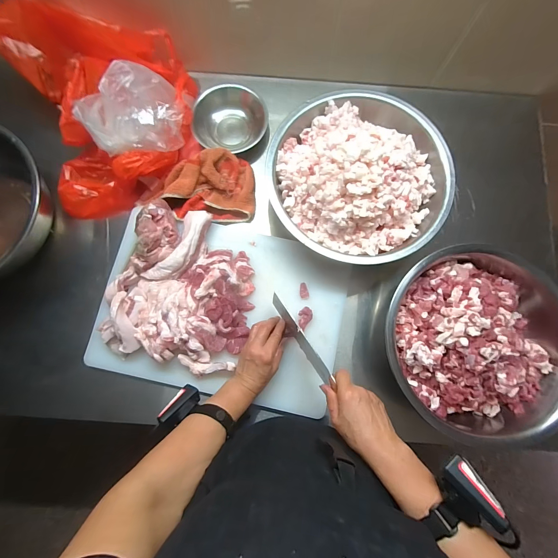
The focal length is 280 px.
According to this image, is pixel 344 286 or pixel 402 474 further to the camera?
pixel 344 286

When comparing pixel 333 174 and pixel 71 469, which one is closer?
pixel 333 174

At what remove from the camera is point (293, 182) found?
1.687 feet

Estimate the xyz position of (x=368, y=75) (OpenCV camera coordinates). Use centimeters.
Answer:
(26.6, -60.2, 81.5)

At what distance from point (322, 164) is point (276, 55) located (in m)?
0.517

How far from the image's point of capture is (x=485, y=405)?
51.3cm

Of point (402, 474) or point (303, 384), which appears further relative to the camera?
point (303, 384)

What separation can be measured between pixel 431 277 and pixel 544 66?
534mm

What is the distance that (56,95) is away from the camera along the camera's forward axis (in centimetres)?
51.8

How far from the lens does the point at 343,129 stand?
0.508 m

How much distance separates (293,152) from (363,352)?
457 mm

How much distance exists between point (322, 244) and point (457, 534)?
418 millimetres

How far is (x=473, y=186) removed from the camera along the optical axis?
73.0cm

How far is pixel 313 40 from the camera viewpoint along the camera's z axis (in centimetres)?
76.6

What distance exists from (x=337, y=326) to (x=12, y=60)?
2.480 feet

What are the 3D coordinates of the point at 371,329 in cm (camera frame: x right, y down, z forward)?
(21.5, 11.6, 63.6)

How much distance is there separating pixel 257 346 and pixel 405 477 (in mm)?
272

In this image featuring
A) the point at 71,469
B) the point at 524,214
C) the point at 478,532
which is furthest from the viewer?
the point at 71,469

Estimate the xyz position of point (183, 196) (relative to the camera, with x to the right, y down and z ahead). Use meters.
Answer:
(-0.193, -0.166, 0.553)

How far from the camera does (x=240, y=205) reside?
0.592m

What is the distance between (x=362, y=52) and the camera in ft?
2.567

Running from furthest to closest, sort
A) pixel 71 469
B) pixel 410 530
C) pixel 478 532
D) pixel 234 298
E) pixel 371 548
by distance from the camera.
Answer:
pixel 71 469, pixel 234 298, pixel 478 532, pixel 410 530, pixel 371 548

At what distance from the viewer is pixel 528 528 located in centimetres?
120.4
